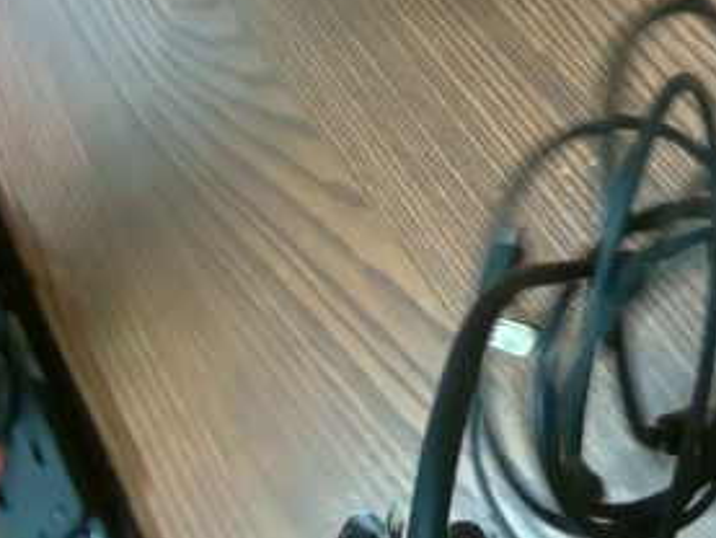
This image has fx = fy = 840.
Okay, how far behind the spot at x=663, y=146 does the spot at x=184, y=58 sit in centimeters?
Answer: The spot at x=184, y=58 is farther by 15.8 cm.
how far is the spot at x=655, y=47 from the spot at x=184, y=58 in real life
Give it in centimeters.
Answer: Approximately 24.3 cm.
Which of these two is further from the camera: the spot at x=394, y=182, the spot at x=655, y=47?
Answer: The spot at x=394, y=182 is further away.
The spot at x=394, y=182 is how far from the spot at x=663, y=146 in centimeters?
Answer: Best guess: 11.0 cm.
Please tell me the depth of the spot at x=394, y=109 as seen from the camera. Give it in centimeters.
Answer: The camera is 33.9 cm from the spot at x=394, y=109.
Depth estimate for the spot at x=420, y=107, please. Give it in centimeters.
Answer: About 33.0 cm from the camera.
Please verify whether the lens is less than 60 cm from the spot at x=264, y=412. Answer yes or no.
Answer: Yes.
